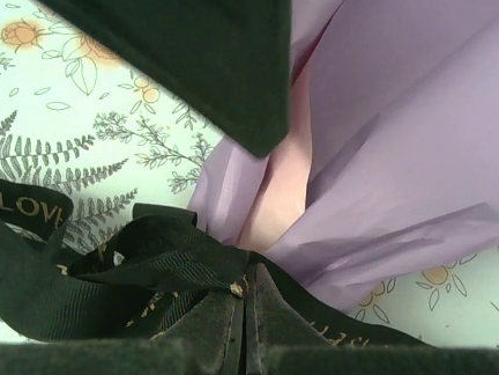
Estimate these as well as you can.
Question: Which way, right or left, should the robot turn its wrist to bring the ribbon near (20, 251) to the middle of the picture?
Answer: left

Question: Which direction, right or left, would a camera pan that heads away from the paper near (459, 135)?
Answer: left

